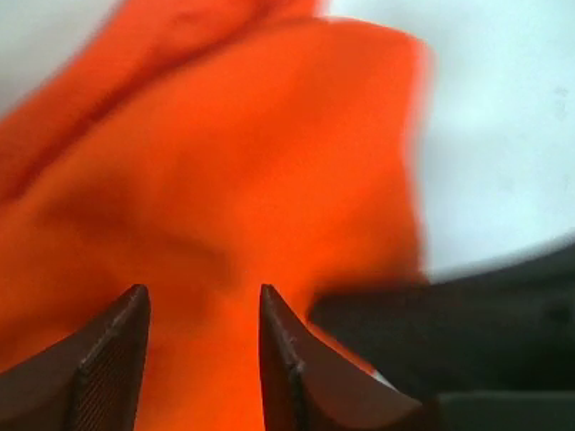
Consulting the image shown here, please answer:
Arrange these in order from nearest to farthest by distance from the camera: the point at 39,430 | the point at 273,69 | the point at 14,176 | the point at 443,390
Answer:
the point at 39,430
the point at 14,176
the point at 273,69
the point at 443,390

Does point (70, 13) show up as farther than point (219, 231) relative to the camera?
No

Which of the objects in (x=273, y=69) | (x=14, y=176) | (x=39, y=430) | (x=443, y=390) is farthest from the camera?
(x=443, y=390)

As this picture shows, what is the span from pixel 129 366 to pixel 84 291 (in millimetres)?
51

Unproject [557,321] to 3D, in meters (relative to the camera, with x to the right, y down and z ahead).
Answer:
(0.077, 0.031, 0.168)

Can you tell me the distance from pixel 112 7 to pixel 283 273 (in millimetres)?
103

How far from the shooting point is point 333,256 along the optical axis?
20.5 centimetres

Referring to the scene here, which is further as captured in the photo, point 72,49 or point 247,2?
point 247,2

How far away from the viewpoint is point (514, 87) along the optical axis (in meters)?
0.388

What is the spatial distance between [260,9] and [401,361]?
0.131 m

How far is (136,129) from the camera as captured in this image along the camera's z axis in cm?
15.7

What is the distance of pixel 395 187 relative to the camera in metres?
0.204

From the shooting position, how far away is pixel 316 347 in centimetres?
10.3

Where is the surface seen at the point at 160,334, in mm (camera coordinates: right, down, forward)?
(-42, 40, 183)

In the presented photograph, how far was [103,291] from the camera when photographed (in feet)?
0.542

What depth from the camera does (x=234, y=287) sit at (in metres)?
0.192

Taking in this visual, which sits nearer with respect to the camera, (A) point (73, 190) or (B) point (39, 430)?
(B) point (39, 430)

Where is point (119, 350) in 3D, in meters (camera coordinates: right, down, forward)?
(-0.033, 0.027, 0.107)

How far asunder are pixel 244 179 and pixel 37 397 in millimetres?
116

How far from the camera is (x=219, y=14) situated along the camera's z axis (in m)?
0.184

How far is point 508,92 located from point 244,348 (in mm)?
270

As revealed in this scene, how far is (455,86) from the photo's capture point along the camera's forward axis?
1.087 ft

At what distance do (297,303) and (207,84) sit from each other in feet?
0.281
